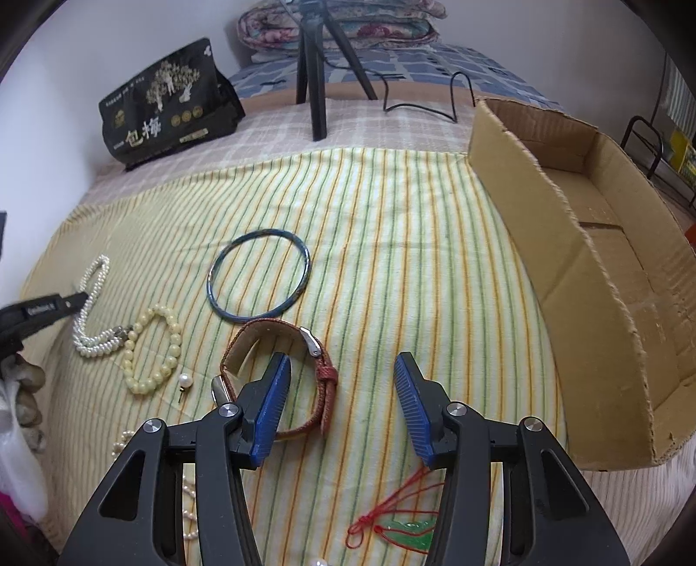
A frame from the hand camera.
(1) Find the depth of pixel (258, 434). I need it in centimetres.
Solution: 6.7
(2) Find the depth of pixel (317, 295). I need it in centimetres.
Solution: 14.8
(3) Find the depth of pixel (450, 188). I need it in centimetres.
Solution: 18.4
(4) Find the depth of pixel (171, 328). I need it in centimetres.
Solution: 14.3
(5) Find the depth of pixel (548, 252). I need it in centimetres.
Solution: 10.8
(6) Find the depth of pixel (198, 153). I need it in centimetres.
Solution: 27.7
